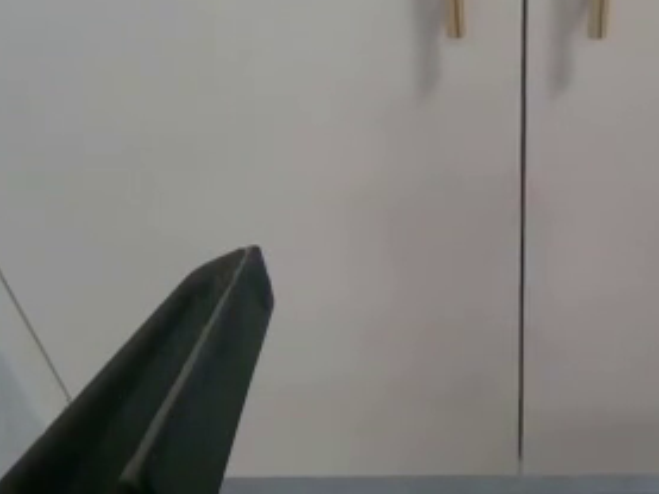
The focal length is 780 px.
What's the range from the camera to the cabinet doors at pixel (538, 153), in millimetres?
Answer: 481 mm
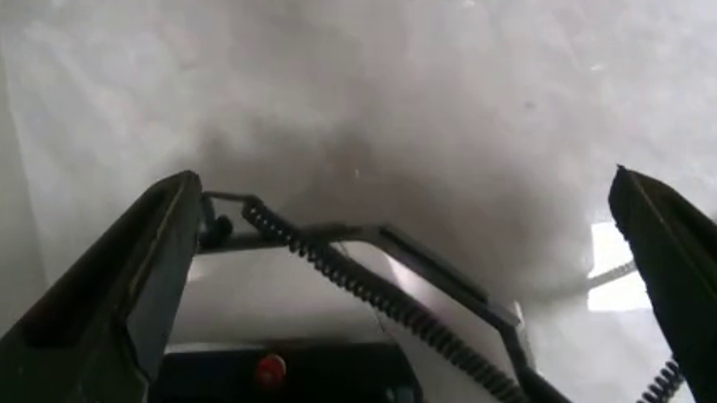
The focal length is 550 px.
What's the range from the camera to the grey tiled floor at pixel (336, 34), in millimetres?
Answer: 696 mm
